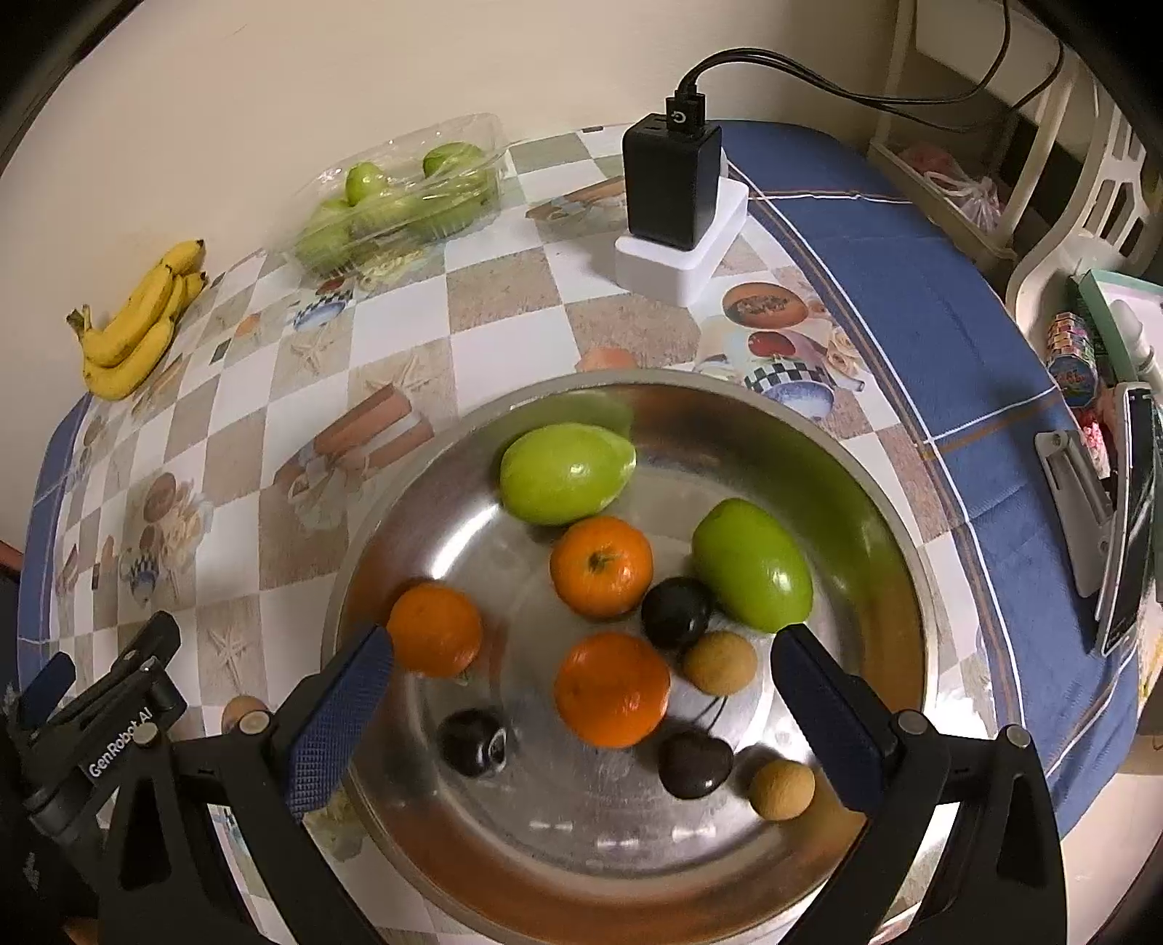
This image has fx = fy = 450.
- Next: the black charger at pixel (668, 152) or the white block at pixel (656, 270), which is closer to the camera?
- The black charger
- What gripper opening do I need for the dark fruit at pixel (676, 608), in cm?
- Around 2.5 centimeters
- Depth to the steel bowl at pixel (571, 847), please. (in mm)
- Around 137 millimeters
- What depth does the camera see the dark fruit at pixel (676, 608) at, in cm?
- Around 14.7 centimeters
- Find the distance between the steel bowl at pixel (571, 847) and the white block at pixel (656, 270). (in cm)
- Around 27.1 centimeters
